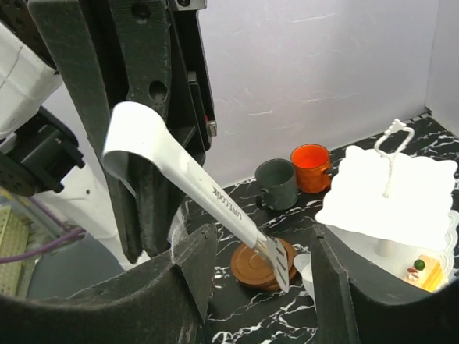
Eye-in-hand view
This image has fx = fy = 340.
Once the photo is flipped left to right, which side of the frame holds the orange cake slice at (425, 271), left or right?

left

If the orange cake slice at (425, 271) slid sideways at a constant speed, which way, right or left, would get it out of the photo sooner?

right

